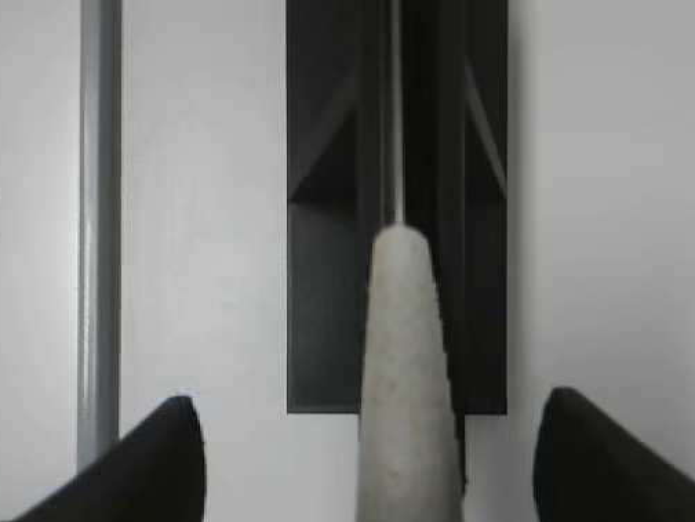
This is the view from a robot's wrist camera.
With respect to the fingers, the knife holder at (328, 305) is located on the left.
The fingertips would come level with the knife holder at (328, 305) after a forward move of 11.5 cm.
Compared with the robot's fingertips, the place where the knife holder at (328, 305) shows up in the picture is higher.
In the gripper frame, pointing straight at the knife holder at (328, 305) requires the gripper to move down.
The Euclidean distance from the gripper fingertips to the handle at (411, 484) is 2.1 cm.
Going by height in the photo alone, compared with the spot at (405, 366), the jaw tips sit lower.
